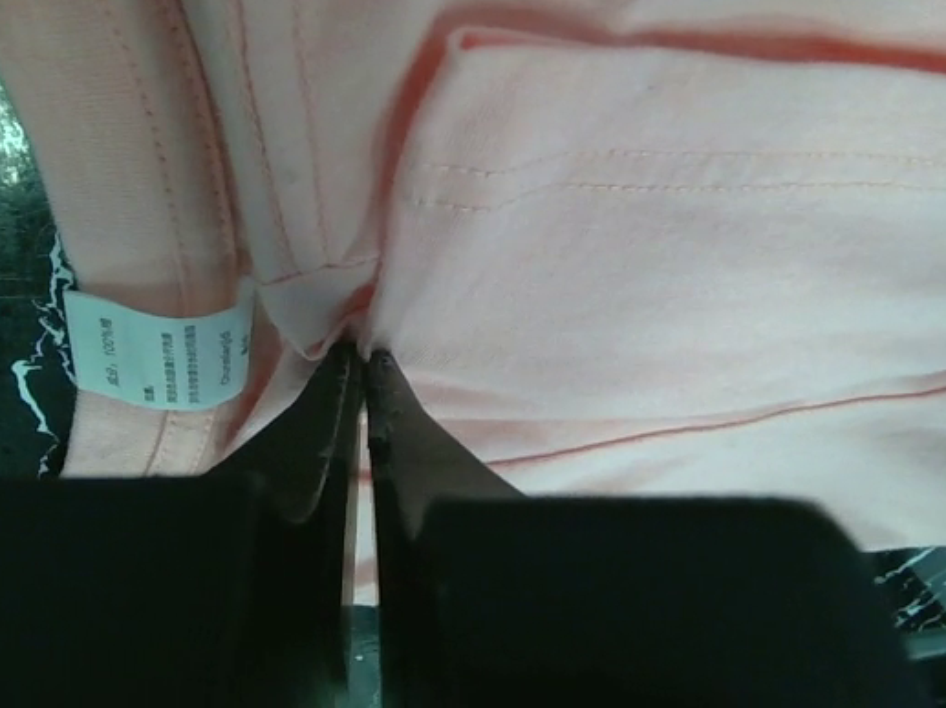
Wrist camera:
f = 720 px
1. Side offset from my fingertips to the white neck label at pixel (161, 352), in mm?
36 to the left
